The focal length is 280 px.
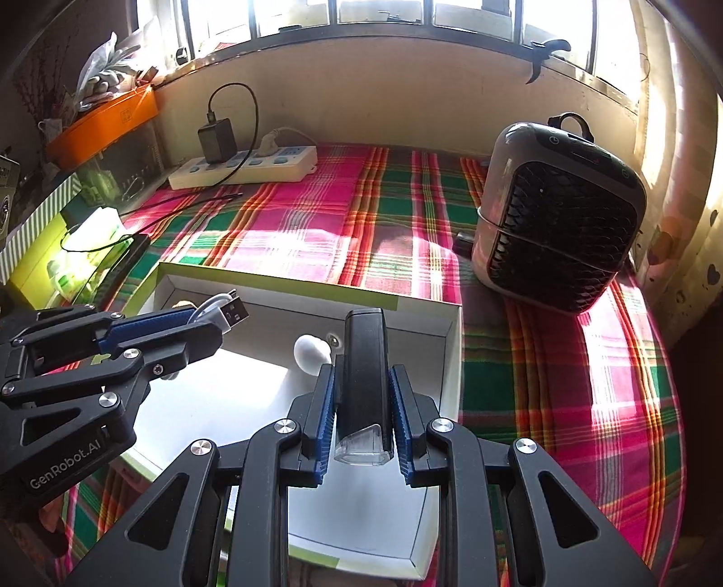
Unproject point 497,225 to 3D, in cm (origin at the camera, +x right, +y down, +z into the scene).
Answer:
(8.9, -5.0, 15.9)

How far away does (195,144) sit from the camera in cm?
42.4

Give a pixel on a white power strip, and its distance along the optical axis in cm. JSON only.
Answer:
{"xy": [244, 170], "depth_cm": 32.7}

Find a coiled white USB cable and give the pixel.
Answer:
(217, 314)

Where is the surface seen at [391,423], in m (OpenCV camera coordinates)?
(0.011, 0.044, 0.094)

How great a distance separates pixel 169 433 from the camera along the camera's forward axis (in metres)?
0.138

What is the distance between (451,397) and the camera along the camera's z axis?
131 millimetres

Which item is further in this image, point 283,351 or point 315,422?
point 283,351

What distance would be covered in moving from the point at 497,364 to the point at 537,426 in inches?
2.06

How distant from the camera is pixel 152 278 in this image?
0.613 ft

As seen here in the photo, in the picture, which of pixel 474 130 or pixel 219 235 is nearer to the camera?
pixel 219 235

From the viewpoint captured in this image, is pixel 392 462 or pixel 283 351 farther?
pixel 283 351

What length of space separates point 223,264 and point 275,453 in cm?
21.2

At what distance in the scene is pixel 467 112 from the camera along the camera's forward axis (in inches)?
13.00

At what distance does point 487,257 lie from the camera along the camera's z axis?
0.181 meters

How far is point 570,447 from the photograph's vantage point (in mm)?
123

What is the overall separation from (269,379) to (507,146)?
0.206m

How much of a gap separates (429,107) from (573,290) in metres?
0.348

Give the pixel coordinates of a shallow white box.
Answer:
[452, 361]

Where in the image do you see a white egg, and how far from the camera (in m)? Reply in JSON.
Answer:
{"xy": [311, 353], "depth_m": 0.152}

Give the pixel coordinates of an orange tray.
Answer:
(104, 127)

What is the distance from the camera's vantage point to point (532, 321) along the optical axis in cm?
18.5
